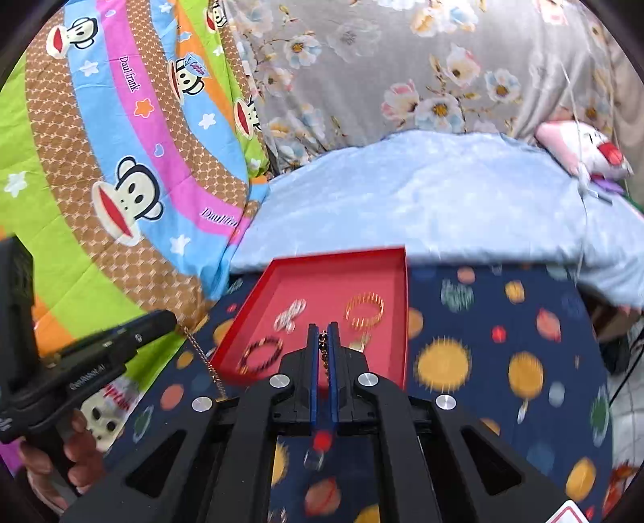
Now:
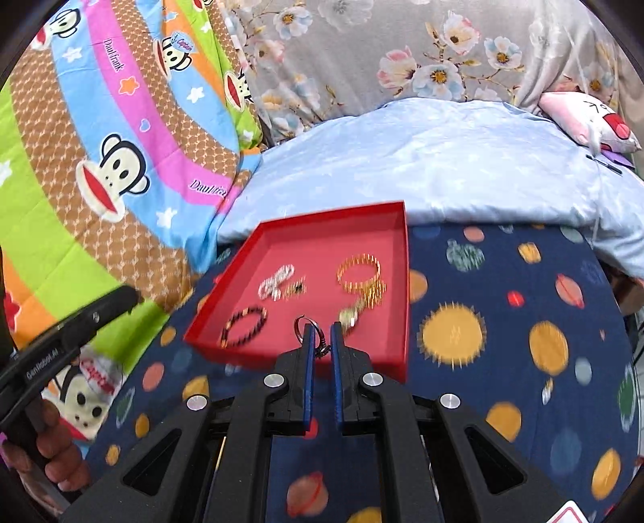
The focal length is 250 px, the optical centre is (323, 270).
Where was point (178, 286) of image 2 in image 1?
[193, 312]
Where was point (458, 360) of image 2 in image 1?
[447, 385]
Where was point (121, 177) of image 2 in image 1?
[136, 202]
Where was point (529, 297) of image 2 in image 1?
[512, 331]
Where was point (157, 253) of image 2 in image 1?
[171, 279]
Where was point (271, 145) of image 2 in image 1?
[276, 173]
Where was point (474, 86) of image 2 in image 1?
[474, 119]
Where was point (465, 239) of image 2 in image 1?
[458, 280]
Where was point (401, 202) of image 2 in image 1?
[403, 247]
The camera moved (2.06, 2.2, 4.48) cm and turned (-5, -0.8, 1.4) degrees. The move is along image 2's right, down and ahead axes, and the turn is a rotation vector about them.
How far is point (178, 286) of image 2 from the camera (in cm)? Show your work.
Same point in image 1: (193, 312)
Lens distortion: too large to triangulate
Estimated depth ≈ 41.6 cm
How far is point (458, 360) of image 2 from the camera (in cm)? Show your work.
Same point in image 1: (447, 385)
Lens distortion: too large to triangulate
Estimated depth ≈ 19.1 cm
